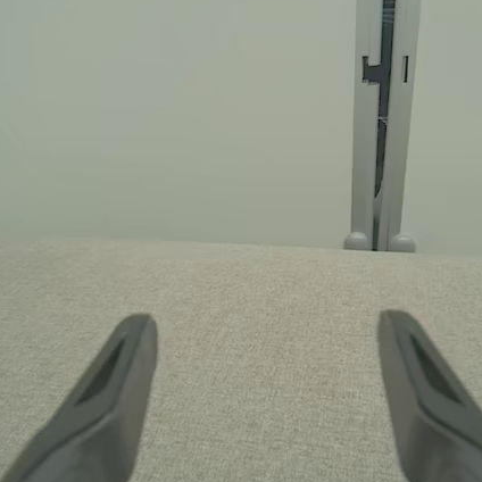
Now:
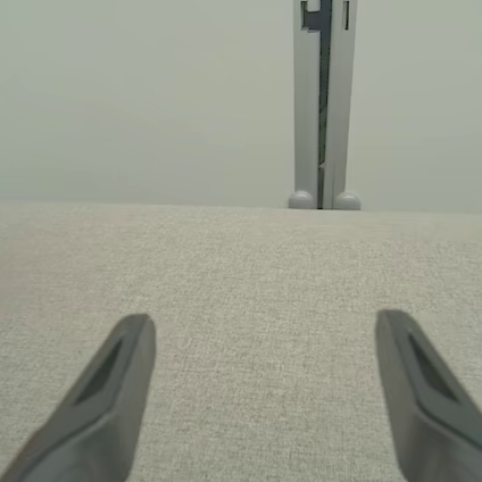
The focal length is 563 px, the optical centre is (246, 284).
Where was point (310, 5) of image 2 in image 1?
[371, 59]
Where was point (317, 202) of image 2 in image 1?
[372, 244]
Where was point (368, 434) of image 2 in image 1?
hidden
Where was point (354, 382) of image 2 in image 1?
hidden
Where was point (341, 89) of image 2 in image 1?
[398, 137]
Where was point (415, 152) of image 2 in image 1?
[470, 198]
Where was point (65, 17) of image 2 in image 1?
[141, 70]
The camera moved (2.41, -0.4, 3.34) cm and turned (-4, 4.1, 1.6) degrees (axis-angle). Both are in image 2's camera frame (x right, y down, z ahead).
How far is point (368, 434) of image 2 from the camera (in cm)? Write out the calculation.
Match in image 1: hidden, so can't triangulate
Estimated depth ≈ 25.6 cm
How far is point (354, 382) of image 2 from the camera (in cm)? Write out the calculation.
Match in image 1: hidden, so can't triangulate
Estimated depth ≈ 28.4 cm
